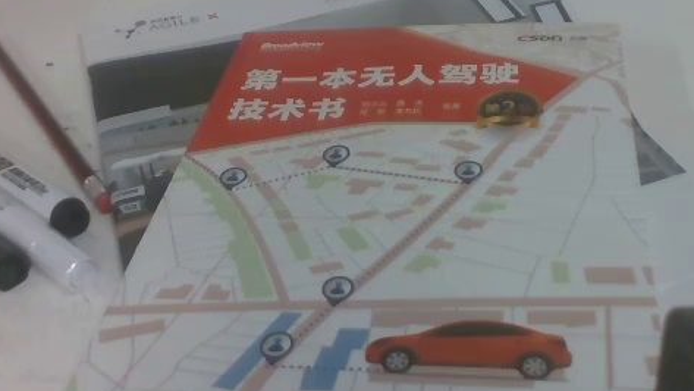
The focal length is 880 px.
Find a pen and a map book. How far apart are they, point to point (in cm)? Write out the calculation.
Pen: pixel (91, 183), depth ≈ 38.3 cm
Map book: pixel (377, 337), depth ≈ 28.0 cm
Difference across the image ≈ 13.3 cm
Depth difference = 38.3 − 28.0 = 10.3 cm
Straight-line distance = √(difference across the image² + depth difference²) = √(13.3² + 10.3²) = 16.8 cm
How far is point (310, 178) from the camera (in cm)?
34.3
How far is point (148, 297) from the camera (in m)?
0.304
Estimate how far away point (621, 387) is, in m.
0.255
